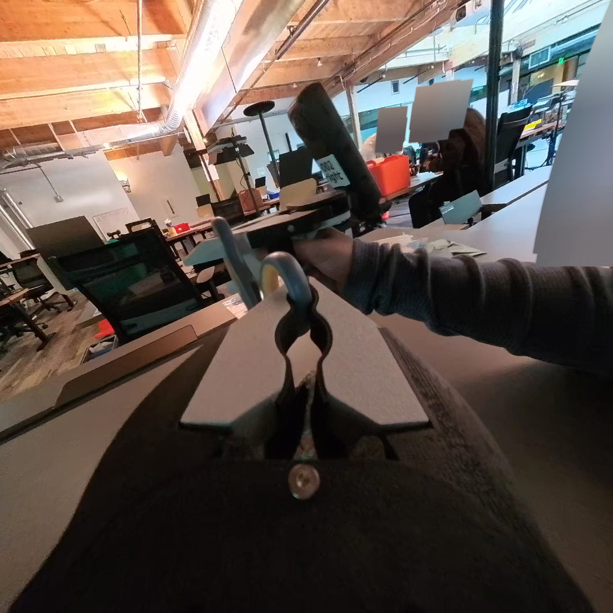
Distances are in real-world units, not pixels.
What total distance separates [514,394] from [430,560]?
28.1cm

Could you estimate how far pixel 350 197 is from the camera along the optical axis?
0.226 metres

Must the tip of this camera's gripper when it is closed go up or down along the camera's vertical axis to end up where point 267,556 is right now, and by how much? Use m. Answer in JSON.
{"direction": "down", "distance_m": 0.055}

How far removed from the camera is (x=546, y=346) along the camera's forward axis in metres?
0.221

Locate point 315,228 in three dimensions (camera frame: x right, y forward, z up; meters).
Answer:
(0.008, 0.216, 0.065)

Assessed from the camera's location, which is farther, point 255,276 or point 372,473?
point 255,276

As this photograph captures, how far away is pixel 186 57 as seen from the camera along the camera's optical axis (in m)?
3.361

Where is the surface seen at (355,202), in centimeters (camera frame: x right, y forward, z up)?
(4.6, 24.1, 9.7)

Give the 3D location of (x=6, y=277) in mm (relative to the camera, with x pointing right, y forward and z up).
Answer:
(-4905, 4210, 478)

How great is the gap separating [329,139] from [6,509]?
51.6 cm

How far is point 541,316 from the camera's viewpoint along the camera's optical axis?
215mm

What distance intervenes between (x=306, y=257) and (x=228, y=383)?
0.173 metres

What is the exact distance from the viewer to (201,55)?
328.7 cm

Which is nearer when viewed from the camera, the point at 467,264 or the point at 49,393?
the point at 467,264

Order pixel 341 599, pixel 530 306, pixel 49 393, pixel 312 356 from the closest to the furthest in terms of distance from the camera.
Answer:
pixel 341 599
pixel 530 306
pixel 312 356
pixel 49 393

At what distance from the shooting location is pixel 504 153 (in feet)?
7.098

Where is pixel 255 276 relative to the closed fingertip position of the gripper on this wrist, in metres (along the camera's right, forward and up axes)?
(-0.047, 0.083, 0.013)

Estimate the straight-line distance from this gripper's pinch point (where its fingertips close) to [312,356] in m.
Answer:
0.248

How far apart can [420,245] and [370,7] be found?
6634 millimetres

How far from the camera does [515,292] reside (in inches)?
8.62

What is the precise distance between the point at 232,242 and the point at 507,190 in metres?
1.469

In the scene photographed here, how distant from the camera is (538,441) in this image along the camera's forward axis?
210 mm

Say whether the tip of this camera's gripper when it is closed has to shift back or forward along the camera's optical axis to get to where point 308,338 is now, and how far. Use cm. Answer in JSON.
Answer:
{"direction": "forward", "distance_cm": 27.4}

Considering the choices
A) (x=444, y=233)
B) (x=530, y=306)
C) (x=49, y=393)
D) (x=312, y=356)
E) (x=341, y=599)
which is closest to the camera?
(x=341, y=599)

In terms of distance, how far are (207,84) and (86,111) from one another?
232.8 centimetres

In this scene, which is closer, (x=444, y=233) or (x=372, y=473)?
(x=372, y=473)

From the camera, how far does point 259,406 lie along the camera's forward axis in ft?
0.223
